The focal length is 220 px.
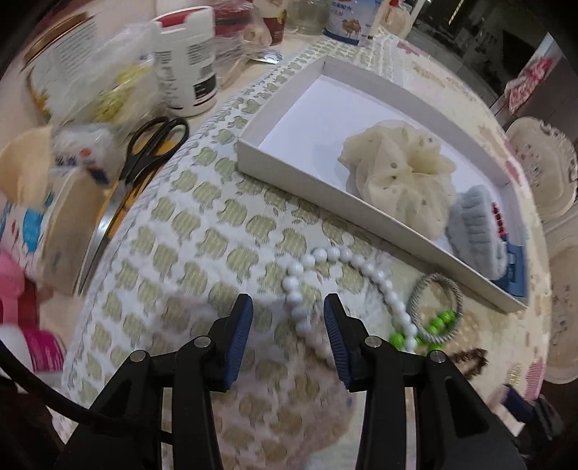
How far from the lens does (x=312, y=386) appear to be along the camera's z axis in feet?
0.384

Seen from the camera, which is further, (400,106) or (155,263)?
(400,106)

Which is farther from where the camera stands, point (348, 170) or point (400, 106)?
point (400, 106)

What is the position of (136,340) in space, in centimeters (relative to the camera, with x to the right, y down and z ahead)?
(-9.7, 6.2, 10.7)

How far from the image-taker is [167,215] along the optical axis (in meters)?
0.134

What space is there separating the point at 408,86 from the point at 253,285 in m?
0.412

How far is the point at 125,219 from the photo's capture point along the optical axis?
12.7 centimetres

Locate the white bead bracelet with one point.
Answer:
(307, 285)

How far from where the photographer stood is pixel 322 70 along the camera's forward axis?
0.738 ft

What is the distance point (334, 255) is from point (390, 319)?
0.206 ft

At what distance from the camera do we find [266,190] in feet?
0.512

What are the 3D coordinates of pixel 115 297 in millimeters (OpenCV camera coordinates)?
(-117, 37, 112)

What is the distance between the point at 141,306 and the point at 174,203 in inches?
2.88

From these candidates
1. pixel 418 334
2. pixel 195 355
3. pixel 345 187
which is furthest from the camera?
pixel 345 187

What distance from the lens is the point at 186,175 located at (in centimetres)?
14.6

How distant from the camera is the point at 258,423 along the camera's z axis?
0.338ft

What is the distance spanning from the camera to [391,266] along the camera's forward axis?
0.502 ft

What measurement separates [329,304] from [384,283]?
0.056 metres
